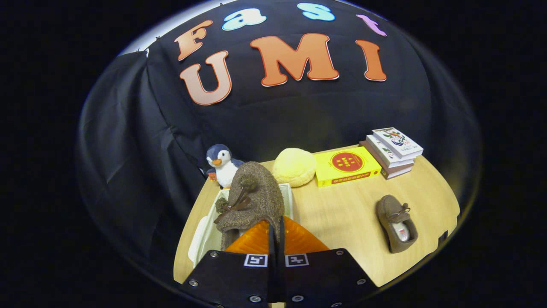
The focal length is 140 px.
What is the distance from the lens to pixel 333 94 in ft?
1.821

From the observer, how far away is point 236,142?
767mm

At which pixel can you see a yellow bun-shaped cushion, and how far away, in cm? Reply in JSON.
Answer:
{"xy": [293, 167], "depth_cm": 46.4}

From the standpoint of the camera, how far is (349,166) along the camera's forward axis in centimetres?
49.0

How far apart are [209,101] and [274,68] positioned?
0.373 m

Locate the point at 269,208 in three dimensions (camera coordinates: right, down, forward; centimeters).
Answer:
(-0.9, 5.7, 13.6)

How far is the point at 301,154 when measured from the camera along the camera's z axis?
49.6 centimetres

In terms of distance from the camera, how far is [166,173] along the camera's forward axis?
26.56 inches

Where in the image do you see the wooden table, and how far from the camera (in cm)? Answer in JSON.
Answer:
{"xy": [342, 218], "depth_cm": 35.7}

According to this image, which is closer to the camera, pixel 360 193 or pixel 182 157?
pixel 360 193

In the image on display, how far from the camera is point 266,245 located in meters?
0.086

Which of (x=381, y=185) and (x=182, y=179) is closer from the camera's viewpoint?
(x=381, y=185)

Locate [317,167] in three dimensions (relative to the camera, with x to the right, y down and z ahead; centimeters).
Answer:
(15.6, 3.4, 53.3)

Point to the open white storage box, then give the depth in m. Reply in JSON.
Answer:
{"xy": [204, 233], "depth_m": 0.223}

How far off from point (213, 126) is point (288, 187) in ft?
2.077

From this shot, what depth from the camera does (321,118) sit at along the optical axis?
0.639 m

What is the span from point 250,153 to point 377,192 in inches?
26.90

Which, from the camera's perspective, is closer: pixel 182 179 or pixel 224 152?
pixel 224 152

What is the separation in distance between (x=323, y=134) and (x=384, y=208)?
0.516 metres

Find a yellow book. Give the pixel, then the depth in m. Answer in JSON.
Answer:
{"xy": [347, 166], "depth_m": 0.496}

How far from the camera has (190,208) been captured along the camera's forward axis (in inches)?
30.99
